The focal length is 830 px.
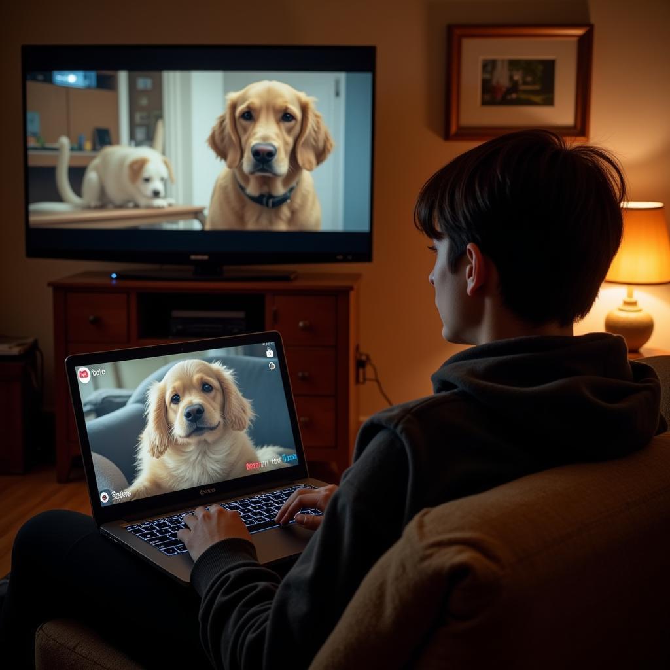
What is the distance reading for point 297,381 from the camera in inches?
125

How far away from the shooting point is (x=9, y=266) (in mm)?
3691

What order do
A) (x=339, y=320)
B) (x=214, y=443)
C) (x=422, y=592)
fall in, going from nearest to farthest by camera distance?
(x=422, y=592), (x=214, y=443), (x=339, y=320)

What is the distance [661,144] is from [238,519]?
2938 mm

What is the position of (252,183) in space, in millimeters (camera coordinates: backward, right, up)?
(-3287, -324, 597)

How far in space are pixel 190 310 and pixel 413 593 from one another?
9.46ft

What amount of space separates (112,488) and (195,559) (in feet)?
1.10

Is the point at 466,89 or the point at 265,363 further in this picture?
the point at 466,89

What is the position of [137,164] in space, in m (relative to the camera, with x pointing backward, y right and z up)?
(-3.31, -0.78, 0.68)

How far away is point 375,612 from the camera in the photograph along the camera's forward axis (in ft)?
2.14

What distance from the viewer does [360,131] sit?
3232mm

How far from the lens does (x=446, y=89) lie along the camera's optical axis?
3428mm

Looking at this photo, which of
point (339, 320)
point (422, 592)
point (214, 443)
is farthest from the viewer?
point (339, 320)

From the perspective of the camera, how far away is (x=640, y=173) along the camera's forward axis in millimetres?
3479

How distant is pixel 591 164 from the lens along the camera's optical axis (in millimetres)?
932

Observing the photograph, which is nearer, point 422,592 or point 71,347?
point 422,592

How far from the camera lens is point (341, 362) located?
3.16 meters

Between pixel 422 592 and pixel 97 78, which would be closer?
pixel 422 592

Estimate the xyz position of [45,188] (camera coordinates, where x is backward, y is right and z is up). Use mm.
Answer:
(-3354, -1164, 588)

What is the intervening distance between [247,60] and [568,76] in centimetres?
131

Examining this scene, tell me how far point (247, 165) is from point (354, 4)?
827 mm

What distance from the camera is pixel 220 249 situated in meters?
3.34

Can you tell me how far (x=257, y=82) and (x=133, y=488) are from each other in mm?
2208
